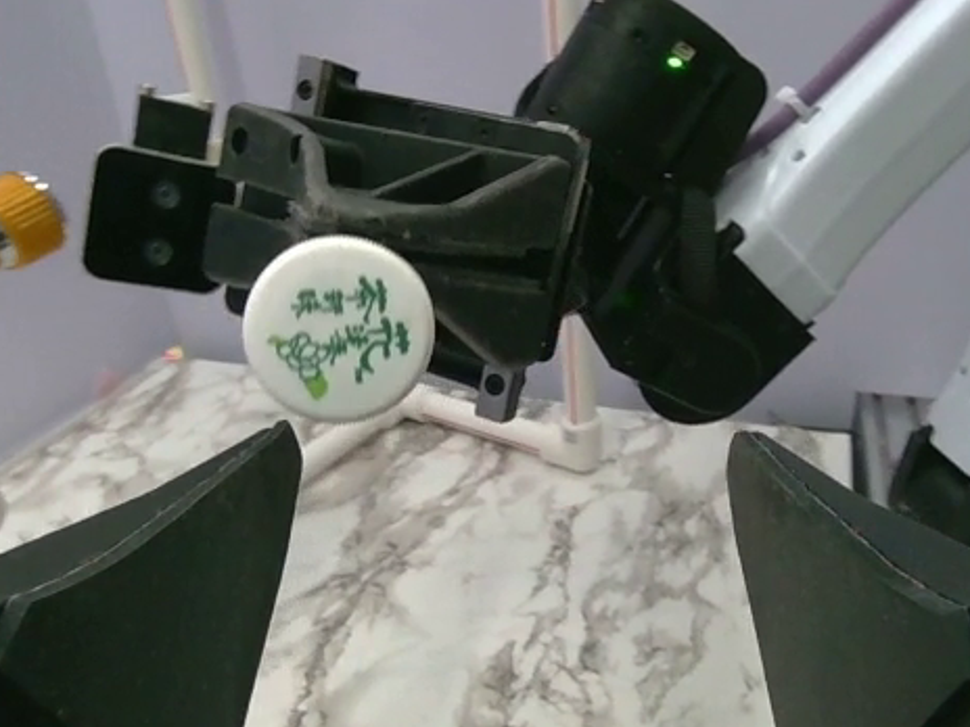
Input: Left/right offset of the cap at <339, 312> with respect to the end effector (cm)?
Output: 2.5 cm left
